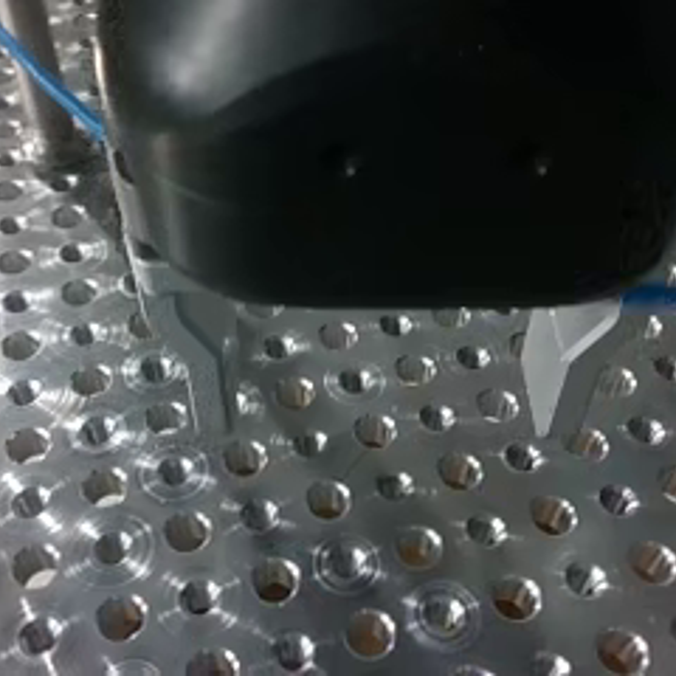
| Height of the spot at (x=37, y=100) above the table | 2.0 centimetres |
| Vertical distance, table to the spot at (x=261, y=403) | 0.0 centimetres |
